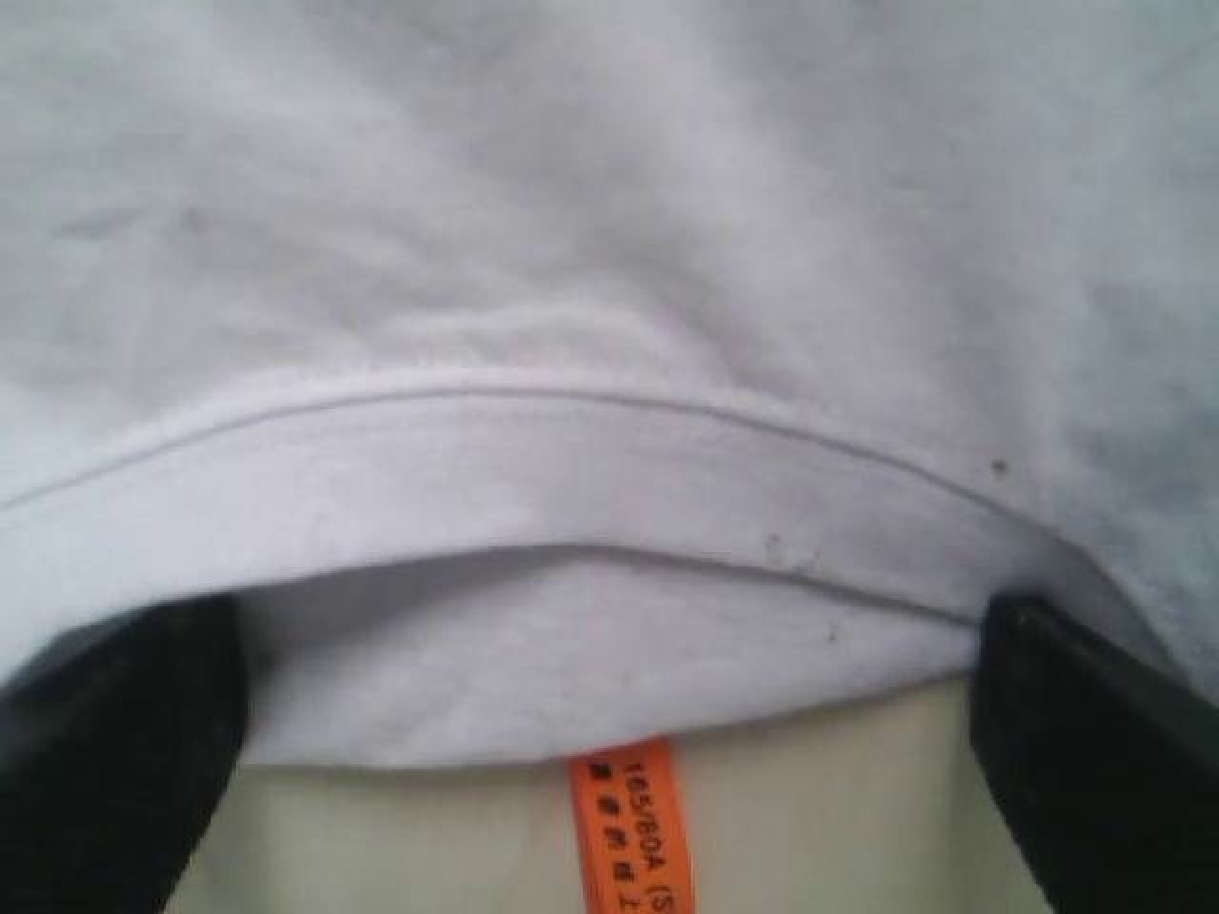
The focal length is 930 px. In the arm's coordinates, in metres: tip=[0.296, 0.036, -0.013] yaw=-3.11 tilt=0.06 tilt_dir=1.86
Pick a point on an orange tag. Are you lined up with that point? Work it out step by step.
Orange tag: pixel (633, 838)
Where the gripper would land: (619, 664)
Gap right in the picture ≈ 0.002 m
Gap up in the picture ≈ -0.019 m
Picture right, in the arm's axes = (cos(yaw), sin(yaw)) = (cos(-3.11), sin(-3.11)) = (-1.000, -0.032)
Picture up, in the arm's axes = (-sin(yaw), cos(yaw)) = (0.032, -1.000)
Move = gap right × picture right + gap up × picture up = 0.002 × (-1.000, -0.032) + (-0.019) × (0.032, -1.000) = (-0.003, 0.019) m
Target = tip + move = (0.296, 0.036) + (-0.003, 0.019) = (0.293, 0.055) m
Length of the move = √((-0.003)² + 0.019²) = 0.019 m
Lined up (within 0.02 m)? 0.019 < 0.02, so yes
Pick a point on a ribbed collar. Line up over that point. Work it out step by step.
Ribbed collar: pixel (574, 478)
Where the gripper would land: (619, 664)
Gap right in the picture ≈ -0.005 m
Gap up in the picture ≈ 0.031 m
Picture right, in the arm's axes = (cos(yaw), sin(yaw)) = (cos(-3.11), sin(-3.11)) = (-1.000, -0.032)
Picture up, in the arm's axes = (-sin(yaw), cos(yaw)) = (0.032, -1.000)
Move = gap right × picture right + gap up × picture up = -0.005 × (-1.000, -0.032) + 0.031 × (0.032, -1.000) = (0.006, -0.031) m
Target = tip + move = (0.296, 0.036) + (0.006, -0.031) = (0.302, 0.005) m
Length of the move = √(0.006² + (-0.031)²) = 0.032 m
Lined up before the move (within 0.02 m)? 0.032 ≥ 0.02, so no
